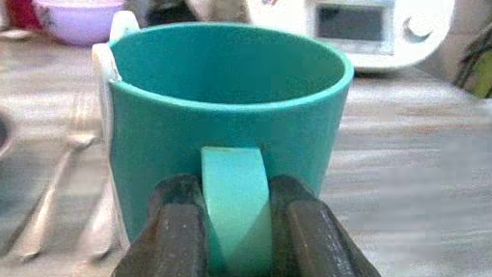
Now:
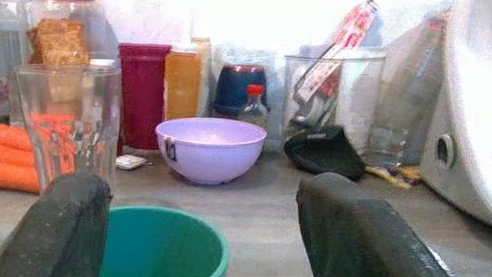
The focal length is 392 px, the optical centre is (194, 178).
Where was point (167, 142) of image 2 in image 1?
[42, 8]
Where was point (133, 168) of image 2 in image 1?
[21, 39]
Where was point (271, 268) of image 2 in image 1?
hidden
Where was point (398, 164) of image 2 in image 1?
hidden
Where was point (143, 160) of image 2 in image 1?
[28, 33]
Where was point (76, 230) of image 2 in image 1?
on the gripper
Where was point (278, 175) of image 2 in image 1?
hidden
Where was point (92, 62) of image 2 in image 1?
out of view
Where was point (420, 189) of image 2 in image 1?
hidden
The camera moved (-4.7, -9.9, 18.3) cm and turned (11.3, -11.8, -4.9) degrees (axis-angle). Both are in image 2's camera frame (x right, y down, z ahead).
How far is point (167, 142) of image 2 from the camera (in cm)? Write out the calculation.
Match in image 1: (42, 8)
Lens distortion: small
With the camera's turn undone = (42, 8) rotated by (-11.3, 11.8, 4.9) degrees = (146, 92)
Shift in y = 92 - 142 = -50 px
Pixels from centre = 92 - 178 = -86 px
Depth = (focal length * move down - pixels from centre * move ahead) / shift = (392 * (-9.9) - (-86) * 18.3) / (-50) = (-3880.8 - (-1573.8)) / (-50) = -2307 / (-50) = 46.1 cm
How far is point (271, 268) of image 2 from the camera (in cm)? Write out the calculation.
Match in image 1: hidden, so can't triangulate
Depth by eye ≈ 31.0 cm
